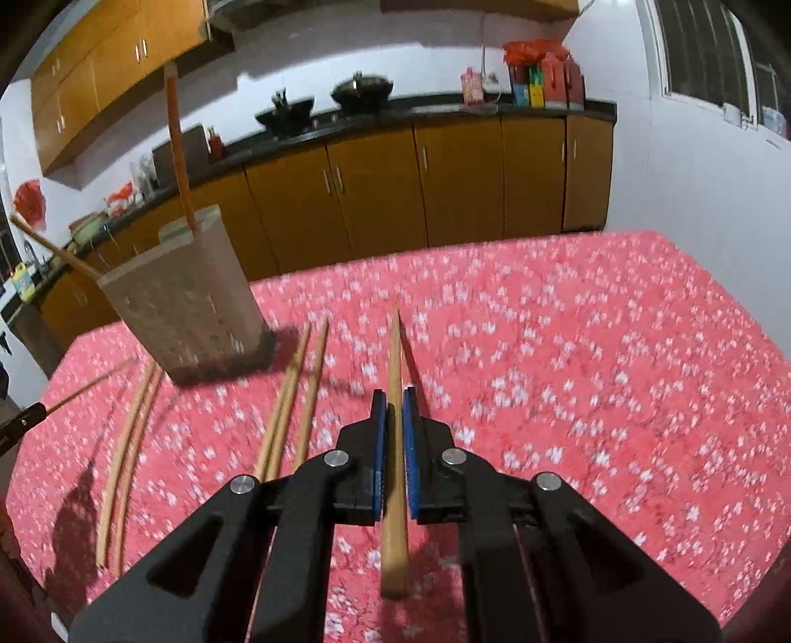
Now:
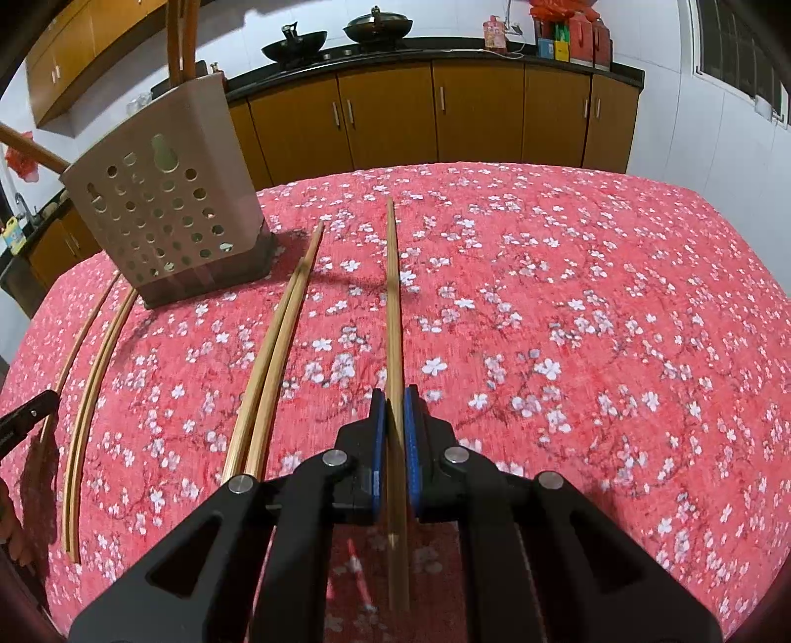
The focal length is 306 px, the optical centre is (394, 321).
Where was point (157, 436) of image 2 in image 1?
[195, 483]
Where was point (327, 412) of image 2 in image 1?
hidden
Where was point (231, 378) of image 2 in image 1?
[249, 444]
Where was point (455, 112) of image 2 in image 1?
[438, 171]
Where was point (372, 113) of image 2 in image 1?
[360, 179]
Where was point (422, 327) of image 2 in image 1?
hidden
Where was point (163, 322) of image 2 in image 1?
[191, 398]
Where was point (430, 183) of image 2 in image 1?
[396, 277]
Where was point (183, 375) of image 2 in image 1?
[212, 440]
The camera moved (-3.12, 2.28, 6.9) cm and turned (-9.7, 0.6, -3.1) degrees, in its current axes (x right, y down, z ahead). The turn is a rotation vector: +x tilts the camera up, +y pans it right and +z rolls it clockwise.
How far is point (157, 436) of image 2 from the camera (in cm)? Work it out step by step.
Match in image 1: (195, 483)
Lens distortion: too large to triangulate
Estimated depth ≈ 12.4 cm
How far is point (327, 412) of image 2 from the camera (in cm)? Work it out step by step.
Match in image 1: hidden, so can't triangulate
Estimated depth ≈ 13.1 cm
